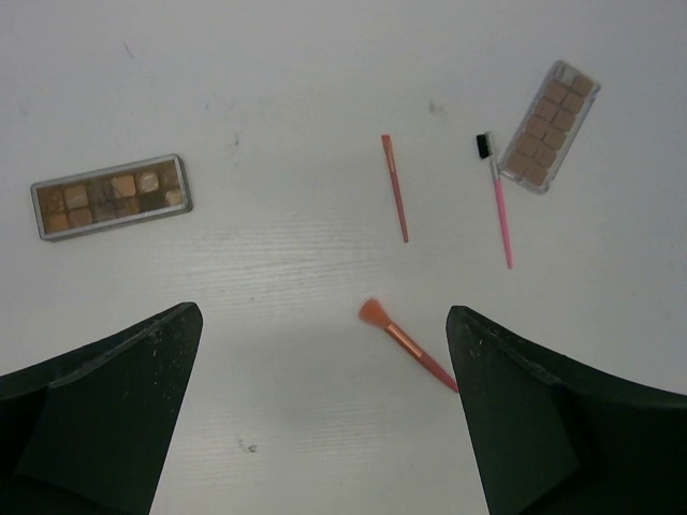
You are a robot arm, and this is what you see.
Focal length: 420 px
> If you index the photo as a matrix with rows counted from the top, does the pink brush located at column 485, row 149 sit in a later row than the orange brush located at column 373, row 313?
no
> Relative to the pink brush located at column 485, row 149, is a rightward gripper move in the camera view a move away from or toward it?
toward
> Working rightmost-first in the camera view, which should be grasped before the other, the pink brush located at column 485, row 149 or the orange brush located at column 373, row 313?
the pink brush
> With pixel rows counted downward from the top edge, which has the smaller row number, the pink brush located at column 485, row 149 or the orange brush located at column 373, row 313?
the pink brush
